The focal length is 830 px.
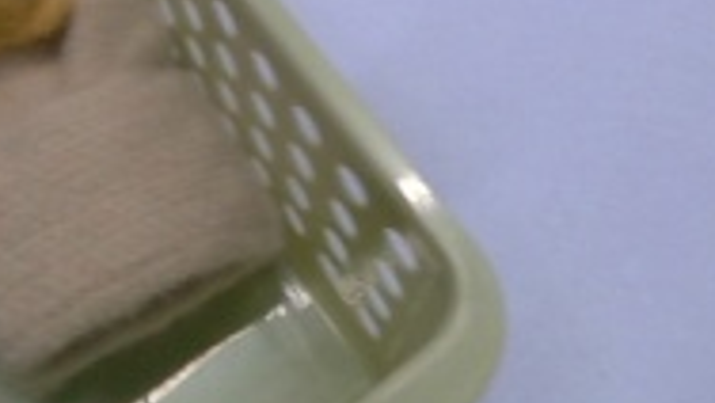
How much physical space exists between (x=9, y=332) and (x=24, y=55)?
0.07m

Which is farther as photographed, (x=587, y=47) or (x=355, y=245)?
(x=587, y=47)

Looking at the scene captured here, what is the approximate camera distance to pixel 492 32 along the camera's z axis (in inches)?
9.98

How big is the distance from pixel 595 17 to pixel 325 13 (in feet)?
0.28

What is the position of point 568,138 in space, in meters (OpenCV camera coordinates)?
(0.060, -0.018, 0.241)

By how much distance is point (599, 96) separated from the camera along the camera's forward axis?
9.75 inches

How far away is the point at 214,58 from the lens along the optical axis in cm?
18.3

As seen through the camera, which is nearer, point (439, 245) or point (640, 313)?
point (439, 245)

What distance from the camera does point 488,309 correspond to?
0.13 m

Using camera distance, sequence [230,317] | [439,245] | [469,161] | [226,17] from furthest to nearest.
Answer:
[469,161] → [230,317] → [226,17] → [439,245]

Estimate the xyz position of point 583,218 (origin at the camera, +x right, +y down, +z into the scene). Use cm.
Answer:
(6.1, 0.4, 23.2)

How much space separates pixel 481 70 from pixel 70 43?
120 mm

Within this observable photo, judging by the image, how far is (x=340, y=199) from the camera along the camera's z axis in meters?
0.16

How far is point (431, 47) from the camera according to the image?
0.817 feet

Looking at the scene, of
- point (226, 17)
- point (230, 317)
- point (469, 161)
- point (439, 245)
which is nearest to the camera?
point (439, 245)

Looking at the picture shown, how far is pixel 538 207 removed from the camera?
232 millimetres

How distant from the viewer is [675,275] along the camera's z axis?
228 mm

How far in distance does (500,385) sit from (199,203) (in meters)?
0.09

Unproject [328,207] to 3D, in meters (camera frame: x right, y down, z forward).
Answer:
(-0.006, 0.001, 0.171)

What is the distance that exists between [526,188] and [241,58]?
9.9 cm

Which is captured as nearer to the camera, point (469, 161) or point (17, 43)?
point (17, 43)

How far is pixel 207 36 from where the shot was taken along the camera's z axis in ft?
0.59

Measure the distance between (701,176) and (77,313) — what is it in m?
0.17
